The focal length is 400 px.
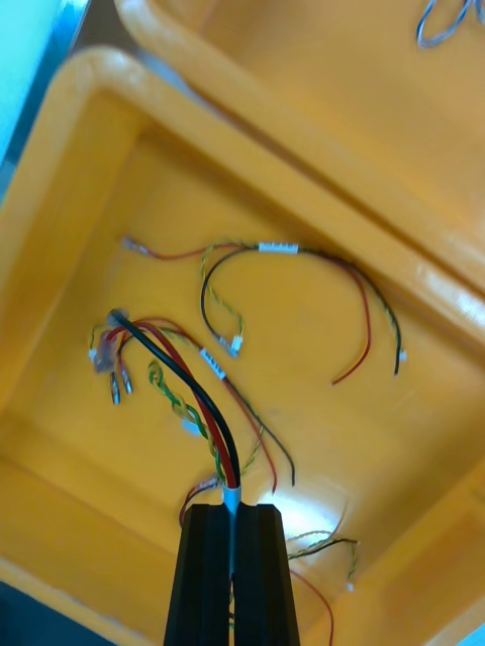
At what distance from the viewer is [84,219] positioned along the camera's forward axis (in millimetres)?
231

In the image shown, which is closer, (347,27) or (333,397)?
(347,27)

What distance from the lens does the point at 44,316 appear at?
0.263 metres

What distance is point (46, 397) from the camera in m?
0.285

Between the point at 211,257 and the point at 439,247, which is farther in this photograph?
the point at 211,257

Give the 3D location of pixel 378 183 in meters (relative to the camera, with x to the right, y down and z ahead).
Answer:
(0.060, -0.058, 0.165)

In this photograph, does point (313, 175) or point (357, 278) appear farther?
point (357, 278)

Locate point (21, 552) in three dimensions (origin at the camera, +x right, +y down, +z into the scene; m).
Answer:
(-0.140, 0.152, 0.259)

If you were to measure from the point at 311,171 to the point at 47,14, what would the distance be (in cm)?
17.4

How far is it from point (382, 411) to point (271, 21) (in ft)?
0.777

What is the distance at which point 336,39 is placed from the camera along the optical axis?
0.204m

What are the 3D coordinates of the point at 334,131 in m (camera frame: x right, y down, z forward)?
(0.055, -0.105, 0.217)

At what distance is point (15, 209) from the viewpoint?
181 millimetres

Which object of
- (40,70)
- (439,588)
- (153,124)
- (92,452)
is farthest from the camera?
(92,452)

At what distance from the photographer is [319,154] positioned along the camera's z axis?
0.538 ft

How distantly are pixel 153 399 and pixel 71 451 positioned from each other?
8.2cm

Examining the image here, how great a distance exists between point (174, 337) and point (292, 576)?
0.711ft

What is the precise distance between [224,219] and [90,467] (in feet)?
0.686

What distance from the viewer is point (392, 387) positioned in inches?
10.14

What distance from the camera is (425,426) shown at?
0.264 metres

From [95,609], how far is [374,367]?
0.240 m

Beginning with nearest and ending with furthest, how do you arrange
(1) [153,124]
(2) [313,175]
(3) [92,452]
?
(2) [313,175], (1) [153,124], (3) [92,452]

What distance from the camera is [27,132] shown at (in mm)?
231
